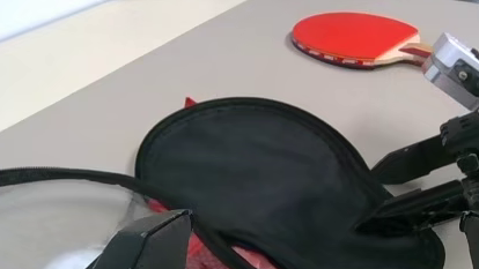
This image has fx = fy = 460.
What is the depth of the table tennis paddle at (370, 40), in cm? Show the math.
True size ≈ 16.3 cm
Opposite edges: (293, 40), (419, 40)
Size in the image = 419 - 293 = 126 px
Depth = focal length · true size / size in the image = 460 · 16.3 / 126 = 59.5 cm
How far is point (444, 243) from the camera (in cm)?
33.2
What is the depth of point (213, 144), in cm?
41.7
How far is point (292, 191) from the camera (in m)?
0.38
